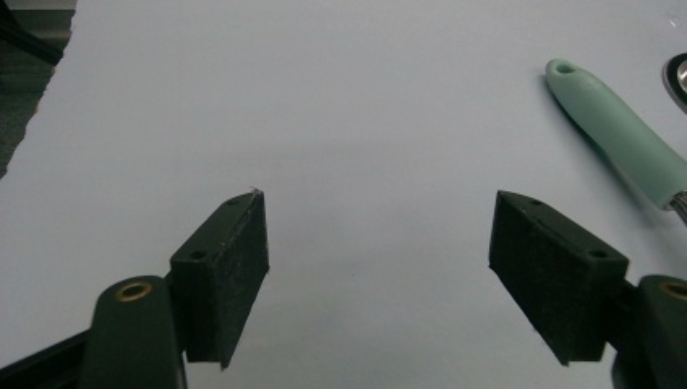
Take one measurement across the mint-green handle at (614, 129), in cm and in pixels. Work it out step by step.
Physical size ≈ 2.5 cm
Endpoints: (599, 145), (632, 111)
Size in pixels = √((632 - 599)² + (145 - 111)²) = 47 px
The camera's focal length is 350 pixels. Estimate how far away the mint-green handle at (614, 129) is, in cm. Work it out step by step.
Depth = focal length × physical size / size in pixels = 350 × 2.5 / 47 = 18.6 cm
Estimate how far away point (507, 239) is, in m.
0.093
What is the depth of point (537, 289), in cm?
8.2
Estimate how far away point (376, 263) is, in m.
0.153
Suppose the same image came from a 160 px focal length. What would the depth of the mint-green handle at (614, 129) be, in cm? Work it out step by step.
Depth = focal length × physical size / size in pixels = 160 × 2.5 / 47 = 8.5 cm
